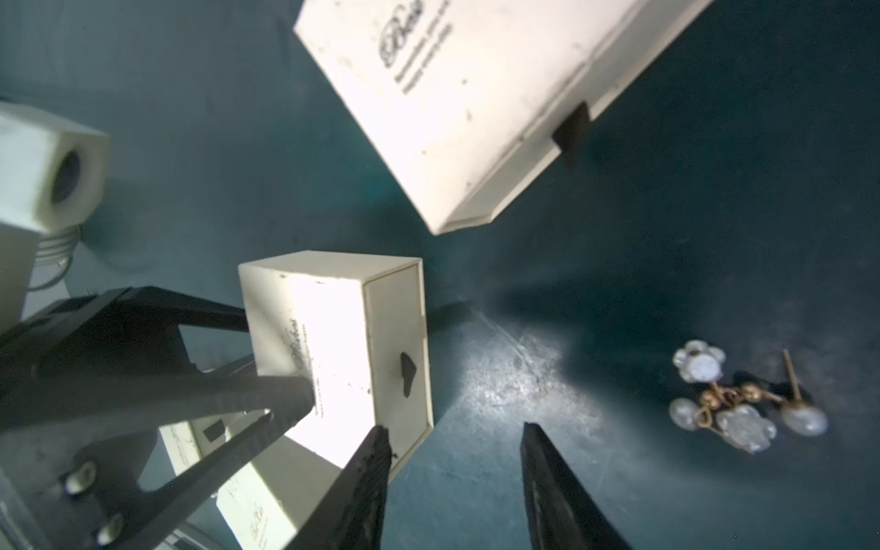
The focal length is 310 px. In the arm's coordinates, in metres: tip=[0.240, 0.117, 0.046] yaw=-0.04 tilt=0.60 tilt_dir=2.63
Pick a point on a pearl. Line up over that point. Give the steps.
Pearl: at (805, 417)
Spot straight below the gripper: (492, 386)
Error right in the image ≈ 0.084 m
Error up in the image ≈ 0.020 m (measured in the arm's xy plane; from this camera angle, the point appears below the landing spot)
Image right, in the arm's axes = (cos(yaw), sin(yaw)) = (cos(-0.04), sin(-0.04)) = (0.999, -0.040)
Image up, in the arm's axes = (-sin(yaw), cos(yaw)) = (0.040, 0.999)
Move = error right * image right + error up * image up = 0.084 * (0.999, -0.040) + 0.020 * (0.040, 0.999) = (0.085, 0.017) m
New position = tip + move = (0.240, 0.117) + (0.085, 0.017) = (0.325, 0.134) m
Length of the move = sqrt(0.085^2 + 0.017^2) = 0.087 m
Lined up before moving (within 0.02 m)? 0.087 >= 0.02, so no
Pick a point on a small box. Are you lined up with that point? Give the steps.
Small box: at (334, 308)
Spot straight below the gripper: (492, 386)
Error right in the image ≈ -0.046 m
Error up in the image ≈ 0.034 m
Image right, in the arm's axes = (cos(yaw), sin(yaw)) = (cos(-0.04), sin(-0.04)) = (0.999, -0.040)
Image up, in the arm's axes = (-sin(yaw), cos(yaw)) = (0.040, 0.999)
Move = error right * image right + error up * image up = -0.046 * (0.999, -0.040) + 0.034 * (0.040, 0.999) = (-0.045, 0.036) m
New position = tip + move = (0.240, 0.117) + (-0.045, 0.036) = (0.195, 0.153) m
Length of the move = sqrt((-0.045)^2 + 0.036^2) = 0.058 m
Lined up (within 0.02 m)? 0.058 >= 0.02, so no
